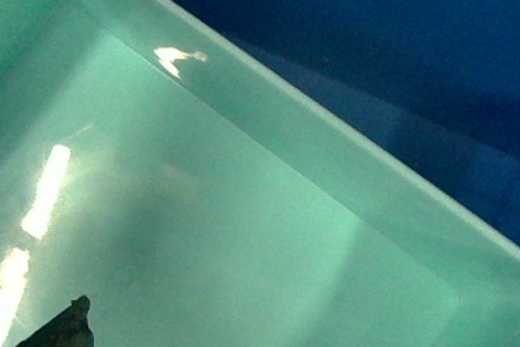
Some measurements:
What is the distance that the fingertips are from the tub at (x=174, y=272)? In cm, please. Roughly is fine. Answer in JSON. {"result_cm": 23}
